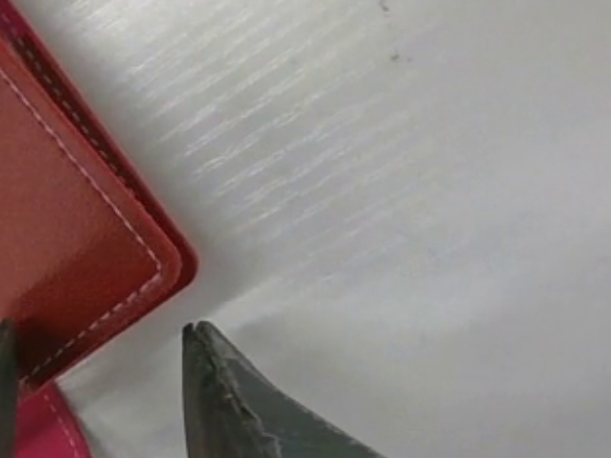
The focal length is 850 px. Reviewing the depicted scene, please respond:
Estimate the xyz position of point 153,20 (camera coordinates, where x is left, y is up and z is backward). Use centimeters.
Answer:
(2.8, 3.9, -15.7)

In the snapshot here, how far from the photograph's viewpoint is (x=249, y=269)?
6.43 inches

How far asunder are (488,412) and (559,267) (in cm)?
2.9

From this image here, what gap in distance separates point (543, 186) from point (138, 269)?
71 millimetres

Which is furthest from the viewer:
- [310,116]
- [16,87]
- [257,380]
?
[310,116]

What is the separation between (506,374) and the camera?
0.539 ft

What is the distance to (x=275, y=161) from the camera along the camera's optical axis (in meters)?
0.160

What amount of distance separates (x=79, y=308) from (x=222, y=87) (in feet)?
0.161

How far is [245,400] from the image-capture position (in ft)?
0.342

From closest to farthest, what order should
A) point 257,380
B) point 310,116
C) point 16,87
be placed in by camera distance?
point 257,380
point 16,87
point 310,116

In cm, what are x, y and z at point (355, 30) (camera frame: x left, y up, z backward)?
(-0.8, 3.5, -15.6)

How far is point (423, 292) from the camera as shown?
16.2 cm

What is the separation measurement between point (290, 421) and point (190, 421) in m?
0.037

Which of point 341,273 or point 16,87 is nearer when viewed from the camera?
point 16,87

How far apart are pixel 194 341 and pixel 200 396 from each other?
0.049ft

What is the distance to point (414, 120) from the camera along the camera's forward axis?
15.8 cm

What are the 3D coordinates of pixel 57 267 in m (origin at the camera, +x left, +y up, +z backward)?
(0.042, -0.007, -0.141)

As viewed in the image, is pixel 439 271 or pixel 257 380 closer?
pixel 257 380

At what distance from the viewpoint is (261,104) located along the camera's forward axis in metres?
0.158

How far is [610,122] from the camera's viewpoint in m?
0.156

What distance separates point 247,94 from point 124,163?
26 mm

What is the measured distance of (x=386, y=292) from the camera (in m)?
0.163

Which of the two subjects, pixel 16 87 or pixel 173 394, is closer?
pixel 16 87
